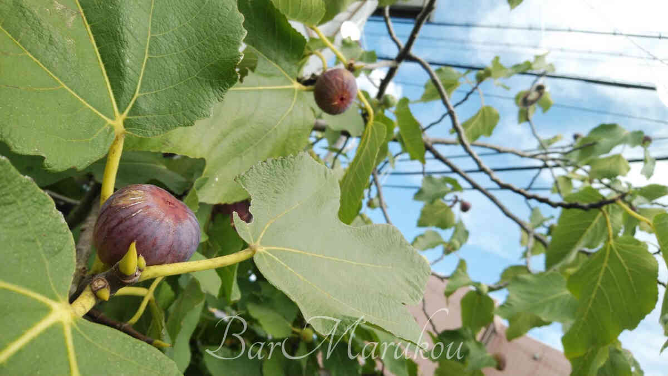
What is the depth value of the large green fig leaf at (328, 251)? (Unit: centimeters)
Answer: Approx. 32.3 cm.
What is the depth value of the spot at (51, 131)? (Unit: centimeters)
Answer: Approx. 29.9 cm.
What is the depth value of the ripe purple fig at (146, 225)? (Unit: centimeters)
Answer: Approx. 28.1 cm.
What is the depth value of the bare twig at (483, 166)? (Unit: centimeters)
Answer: Approx. 80.1 cm.
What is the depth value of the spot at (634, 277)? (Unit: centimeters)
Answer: Approx. 62.6 cm.
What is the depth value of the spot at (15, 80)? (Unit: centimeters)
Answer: Approx. 28.8 cm.
